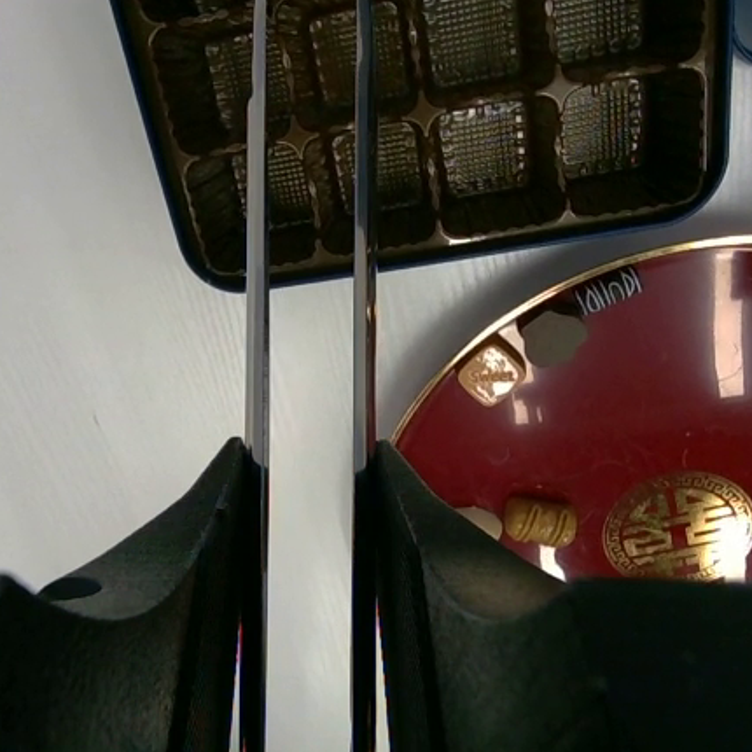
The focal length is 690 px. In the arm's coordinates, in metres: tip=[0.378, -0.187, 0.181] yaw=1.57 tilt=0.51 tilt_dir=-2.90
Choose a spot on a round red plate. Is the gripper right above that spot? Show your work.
Round red plate: at (702, 464)
Going straight down, the gripper lands at: (362, 272)
Error right in the picture ≈ 0.159 m
Error up in the picture ≈ -0.084 m
Picture right, in the arm's axes = (cos(yaw), sin(yaw)) = (cos(1.57), sin(1.57)) = (0.001, 1.000)
Picture up, in the arm's axes = (-sin(yaw), cos(yaw)) = (-1.000, 0.001)
Move = error right × picture right + error up × picture up = 0.159 × (0.001, 1.000) + (-0.084) × (-1.000, 0.001) = (0.084, 0.159) m
Goal = tip + move = (0.378, -0.187) + (0.084, 0.159) = (0.462, -0.028) m
Length of the move = √(0.084² + 0.159²) = 0.180 m
Lined up (within 0.02 m)? 0.180 ≥ 0.02, so no
